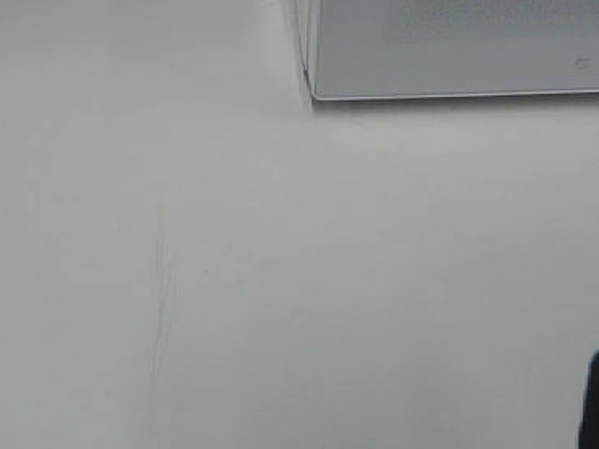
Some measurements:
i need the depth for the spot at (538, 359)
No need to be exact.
43 cm.

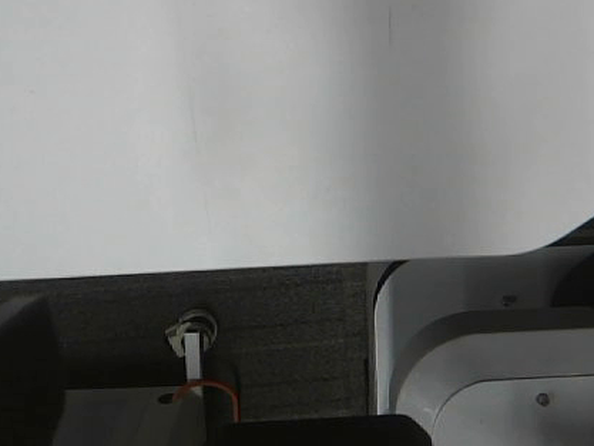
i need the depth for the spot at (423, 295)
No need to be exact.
70 cm.

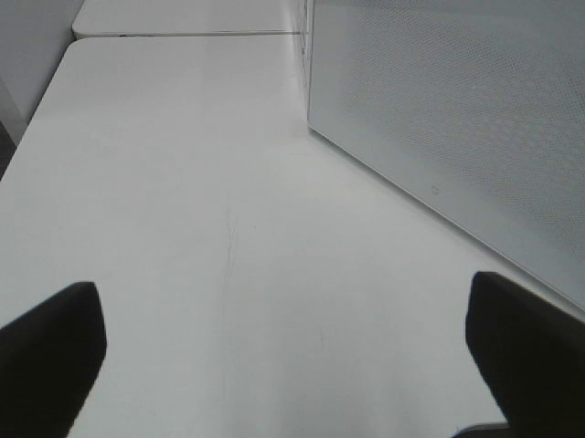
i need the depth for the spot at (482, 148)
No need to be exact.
40 cm.

